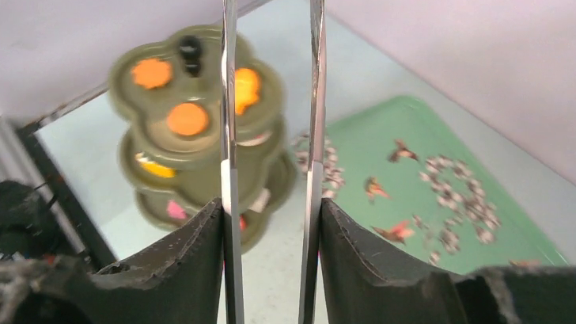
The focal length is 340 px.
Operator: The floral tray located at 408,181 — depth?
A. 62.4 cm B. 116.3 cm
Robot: A
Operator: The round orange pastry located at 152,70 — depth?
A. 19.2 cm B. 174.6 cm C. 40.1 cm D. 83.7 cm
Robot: C
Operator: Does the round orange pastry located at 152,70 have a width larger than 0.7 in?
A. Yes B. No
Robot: A
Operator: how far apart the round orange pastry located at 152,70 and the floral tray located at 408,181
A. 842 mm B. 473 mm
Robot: B
